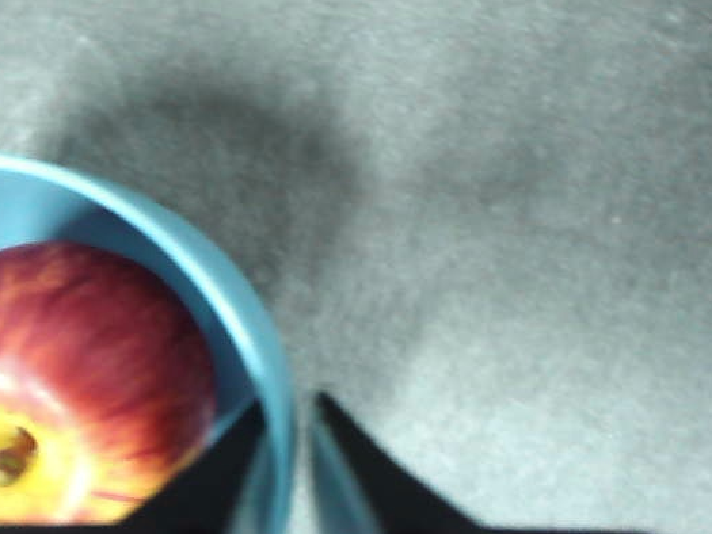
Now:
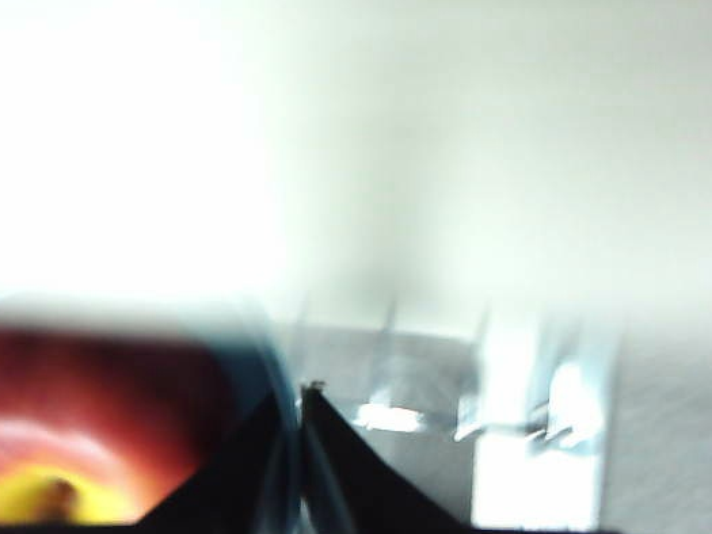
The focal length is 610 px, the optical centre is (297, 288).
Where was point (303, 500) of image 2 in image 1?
on the gripper
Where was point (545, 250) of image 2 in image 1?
out of view
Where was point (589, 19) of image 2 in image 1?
out of view
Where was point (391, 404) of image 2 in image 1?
out of view
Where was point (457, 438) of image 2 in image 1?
out of view
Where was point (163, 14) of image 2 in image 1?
out of view
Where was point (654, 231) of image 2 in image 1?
out of view
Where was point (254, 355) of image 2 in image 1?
moved
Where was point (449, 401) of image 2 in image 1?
out of view
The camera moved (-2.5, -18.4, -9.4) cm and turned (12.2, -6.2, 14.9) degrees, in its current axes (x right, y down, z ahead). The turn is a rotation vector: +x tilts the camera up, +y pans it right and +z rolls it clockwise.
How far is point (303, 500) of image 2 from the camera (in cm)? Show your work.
Match in image 1: it moves with the camera, so can't triangulate
Depth by eye ≈ 11.5 cm
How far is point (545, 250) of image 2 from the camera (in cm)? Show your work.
Match in image 1: out of view, so can't triangulate
Depth by eye ≈ 21.5 cm
